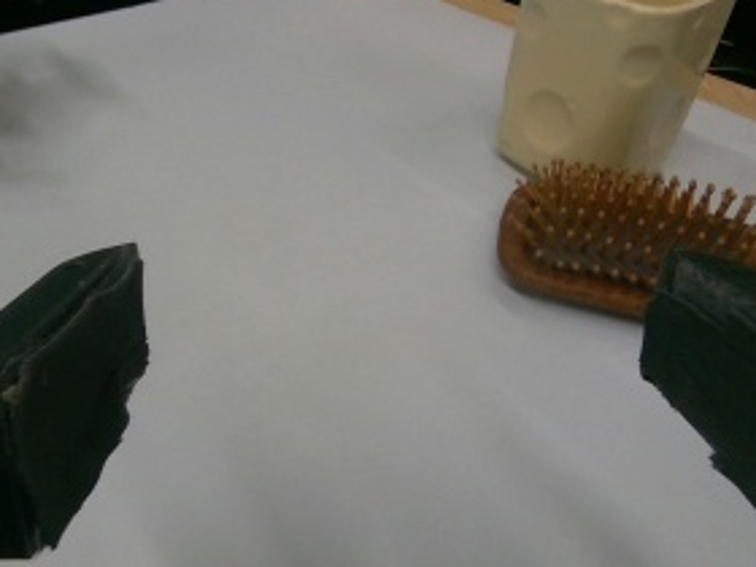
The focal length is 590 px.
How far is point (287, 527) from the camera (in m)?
0.195
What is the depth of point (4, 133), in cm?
39.0
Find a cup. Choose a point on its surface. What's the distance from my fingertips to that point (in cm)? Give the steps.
Where the fingertips would meet: at (380, 276), depth ~ 11.2 cm
Cup: at (627, 9), depth ~ 25.7 cm
Ahead = object depth - fingertip depth = 25.7 - 11.2 = 14.5 cm
Right of the fingertips ~ 12.1 cm
Down from the fingertips ~ -10.9 cm
Distance = sqrt(ahead**2 + right**2 + down**2) = sqrt(14.5**2 + 12.1**2 + (-10.9)**2) = 21.8 cm
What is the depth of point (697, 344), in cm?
7.9
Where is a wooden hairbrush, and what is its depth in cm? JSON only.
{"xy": [595, 222], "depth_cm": 26.2}
